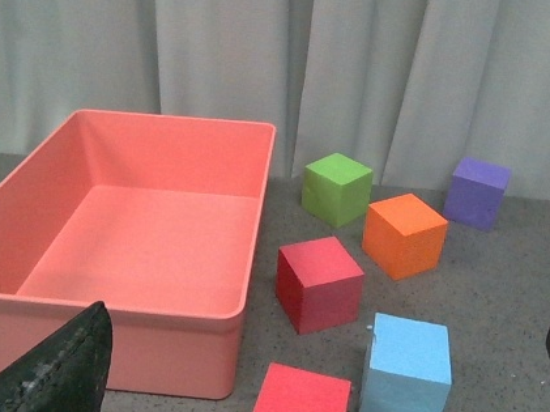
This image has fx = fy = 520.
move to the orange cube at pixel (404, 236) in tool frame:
right 0.119 m, down 0.204 m and forward 0.373 m
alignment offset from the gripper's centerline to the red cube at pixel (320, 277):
right 0.029 m and down 0.202 m
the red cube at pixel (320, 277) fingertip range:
0.361 m
